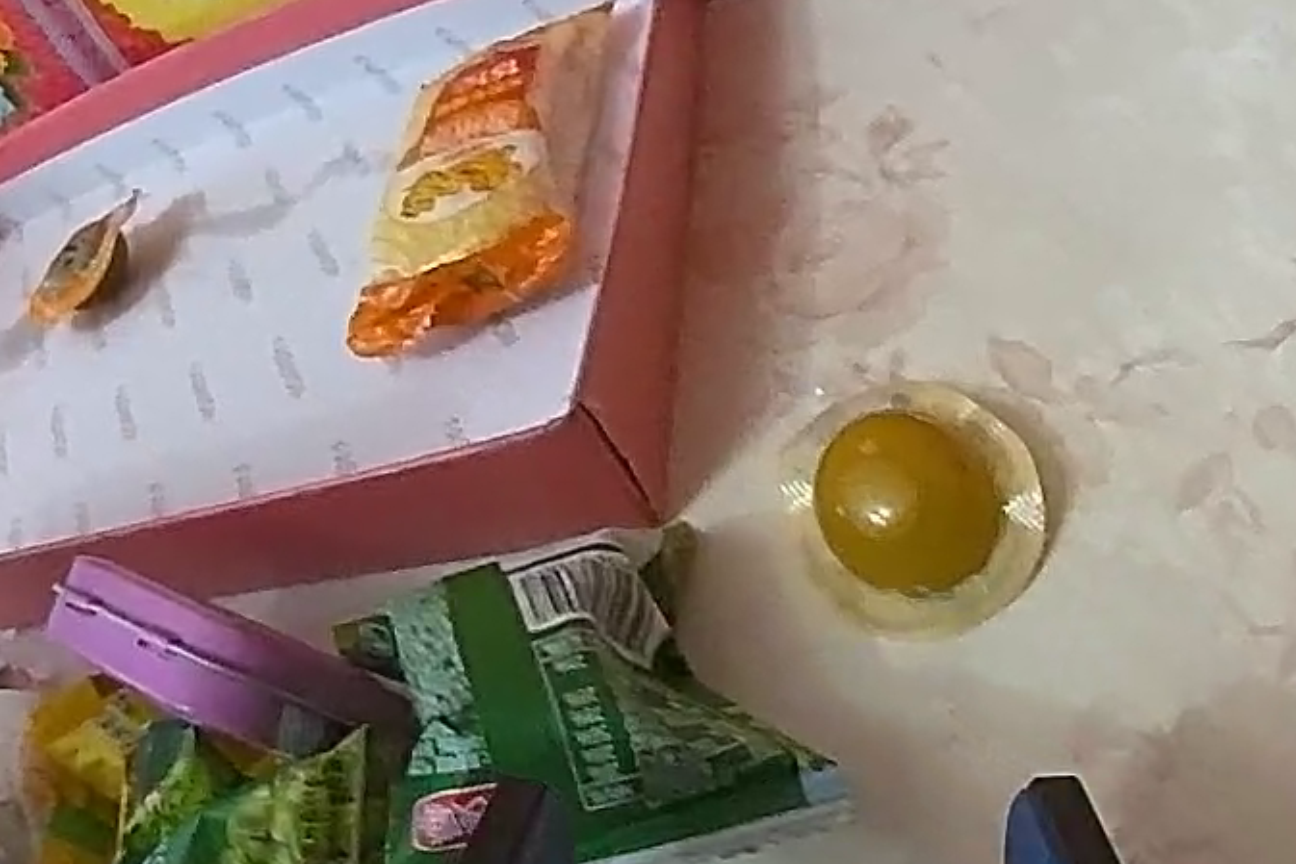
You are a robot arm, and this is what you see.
In a photo editor, should I drag the yellow-orange rice cake packet at (478, 222) left or right to bring it horizontally closer to the round yellow sweet?

right

Scanning the photo bottom row first and moving up, which gets encountered earlier, the green pack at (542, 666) or the round yellow sweet?

the green pack

If a loop walks image rows from top to bottom, which of the green pack or the yellow-orange rice cake packet at (478, 222) does it hit first?

the yellow-orange rice cake packet

To pan the camera from the green pack toward the round yellow sweet, which way should it not turn, left or right?

left

Suppose we store range-from-camera for the green pack and the yellow-orange rice cake packet at (478, 222). Which gets the maximum of the two ranges, the green pack or the yellow-orange rice cake packet at (478, 222)?

the yellow-orange rice cake packet

If you set aside whichever of the green pack and the yellow-orange rice cake packet at (478, 222) is farther from the camera, is the yellow-orange rice cake packet at (478, 222) what remains?

no

